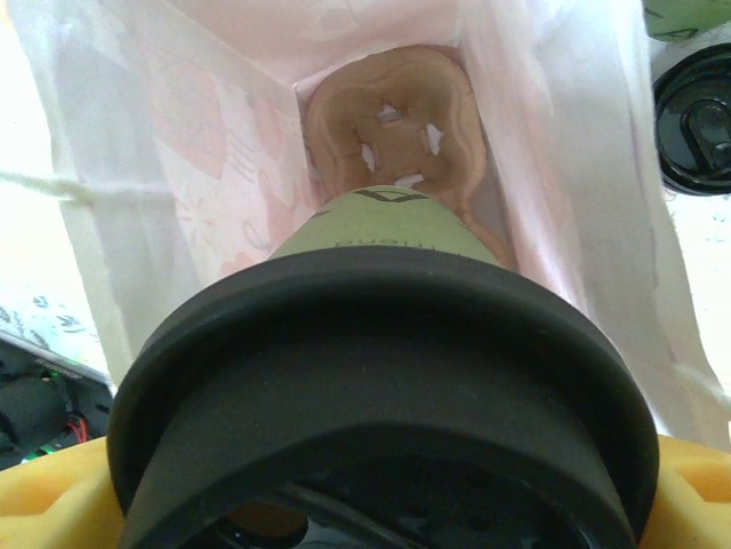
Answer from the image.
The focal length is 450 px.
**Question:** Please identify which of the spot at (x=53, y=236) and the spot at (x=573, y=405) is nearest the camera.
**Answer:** the spot at (x=573, y=405)

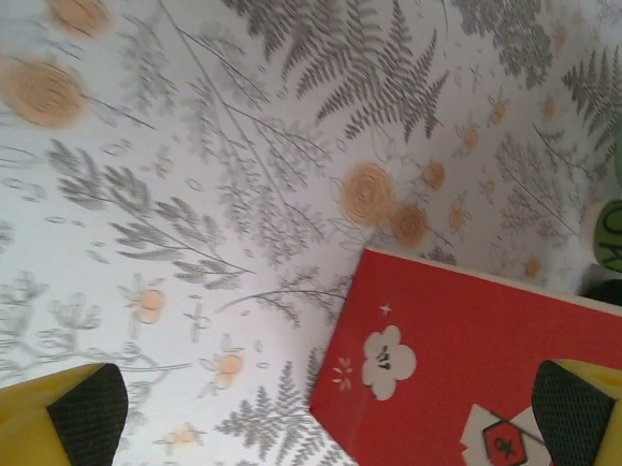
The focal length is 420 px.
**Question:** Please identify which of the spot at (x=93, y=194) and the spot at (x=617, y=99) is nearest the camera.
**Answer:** the spot at (x=93, y=194)

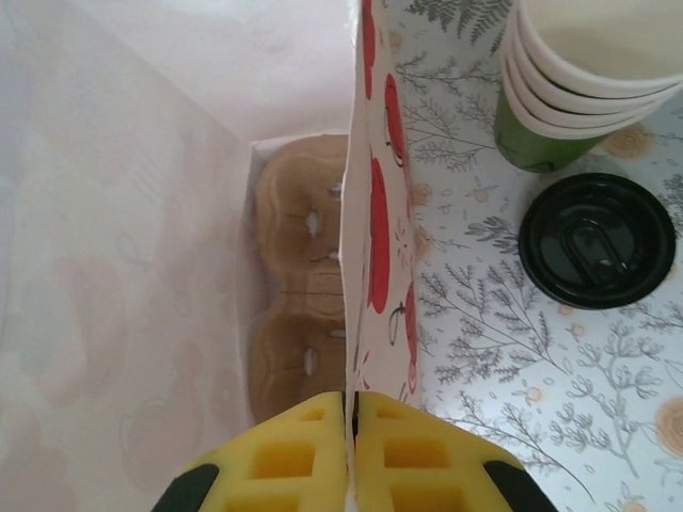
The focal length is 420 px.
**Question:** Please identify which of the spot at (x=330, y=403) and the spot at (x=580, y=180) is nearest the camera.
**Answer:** the spot at (x=330, y=403)

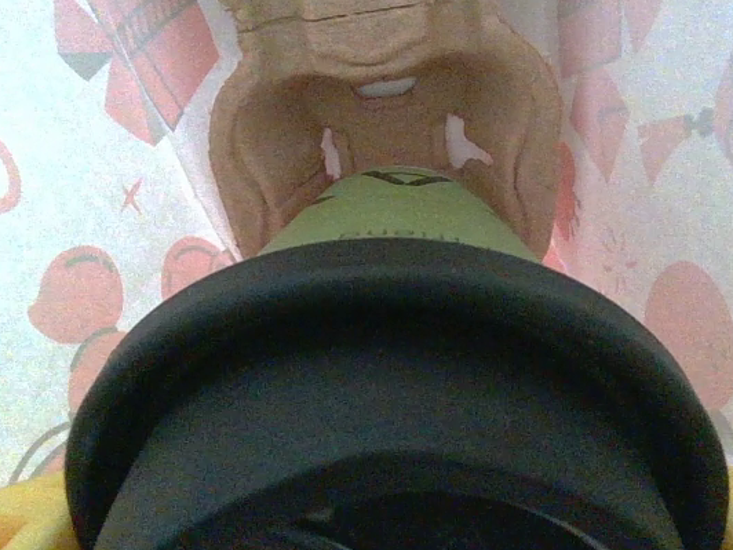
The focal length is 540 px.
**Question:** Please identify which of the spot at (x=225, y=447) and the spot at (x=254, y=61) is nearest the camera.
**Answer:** the spot at (x=225, y=447)

